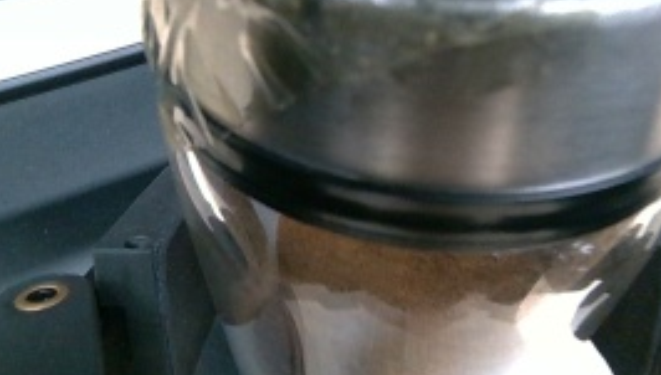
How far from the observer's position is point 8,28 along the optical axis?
29.8 cm

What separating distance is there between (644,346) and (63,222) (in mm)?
174

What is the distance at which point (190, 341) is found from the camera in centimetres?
8.2

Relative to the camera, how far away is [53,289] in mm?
70

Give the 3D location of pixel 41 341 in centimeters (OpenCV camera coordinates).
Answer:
(-3.2, 1.7, 6.0)

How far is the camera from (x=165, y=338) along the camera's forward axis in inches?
2.96

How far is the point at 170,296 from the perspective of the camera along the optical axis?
75 millimetres

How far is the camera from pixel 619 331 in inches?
3.27

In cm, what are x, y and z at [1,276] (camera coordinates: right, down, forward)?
(-10.3, 2.8, 17.1)

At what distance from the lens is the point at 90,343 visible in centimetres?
6.0

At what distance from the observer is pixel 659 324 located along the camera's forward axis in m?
0.07

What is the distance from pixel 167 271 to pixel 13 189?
15.2 centimetres

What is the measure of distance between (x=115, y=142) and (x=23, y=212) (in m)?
0.04

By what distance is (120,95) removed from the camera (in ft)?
0.76

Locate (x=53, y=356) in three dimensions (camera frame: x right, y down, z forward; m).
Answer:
(-0.029, 0.018, 0.058)
